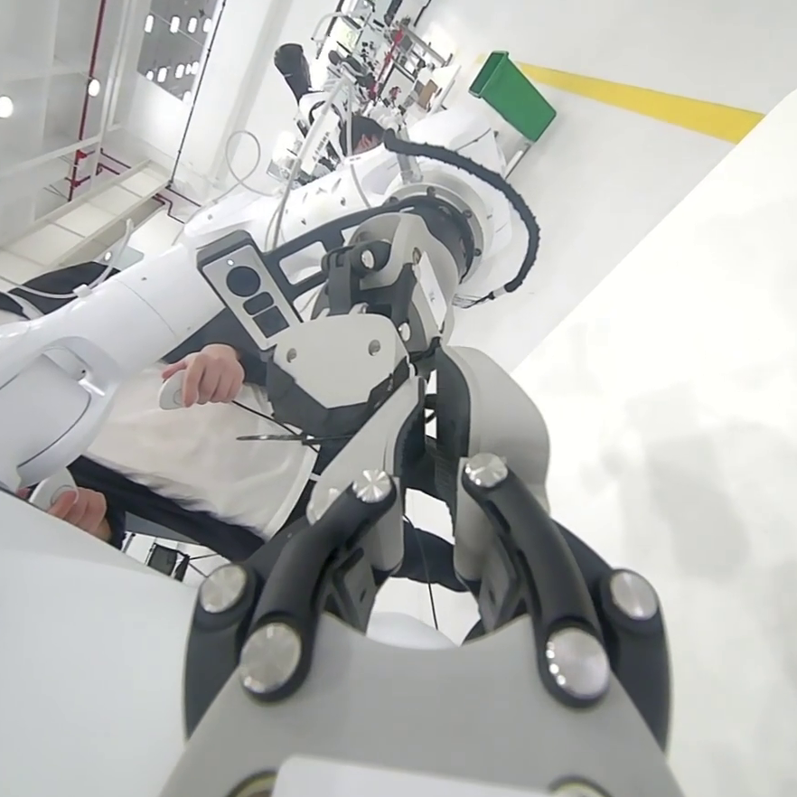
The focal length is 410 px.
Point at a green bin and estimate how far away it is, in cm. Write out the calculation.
Location: (499, 85)
Edges: (482, 68), (550, 122)
Size in the image = sqrt((550 - 482)**2 + (122 - 68)**2) = 87 px
Physical size ~ 50.4 cm
Depth = focal length * physical size / size in the image = 410 * 50.4 / 87 = 237.5 cm
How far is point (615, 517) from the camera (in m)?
0.434
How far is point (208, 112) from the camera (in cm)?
664.4
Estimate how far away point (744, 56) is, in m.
1.443
